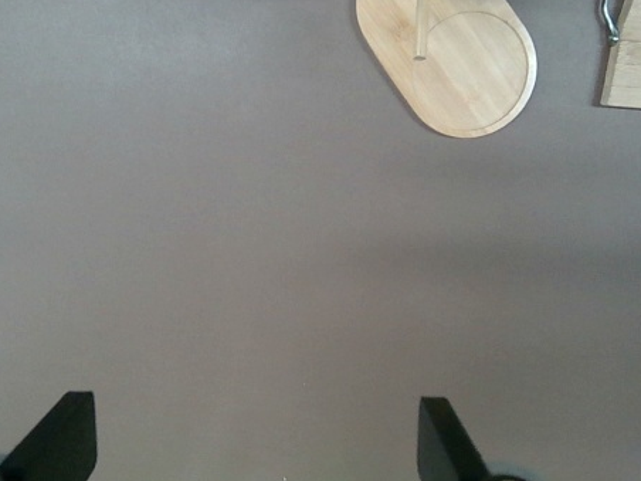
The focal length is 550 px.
Kindly provide the distance between the spot at (640, 287) and the spot at (192, 144). Use millimetres.

534 millimeters

How far do you reckon the spot at (627, 301) is from the spot at (491, 97) (millimetres)?

291 millimeters

Depth estimate for the spot at (192, 144), please. Use millimetres.

597 millimeters

Depth reading at the spot at (640, 287) (millimetres)?

647 millimeters

What's the distance to the spot at (491, 97) from the camera position (millimetres)?

578 millimeters

The spot at (77, 138) closer than the spot at (122, 468)? (yes/no)

yes

what is distance of the spot at (627, 301) to the camera
Use millimetres.

651 millimeters

If you stretched a string from the spot at (200, 327) straight to the spot at (122, 468), how long would it be (millimetres)?

232 millimeters

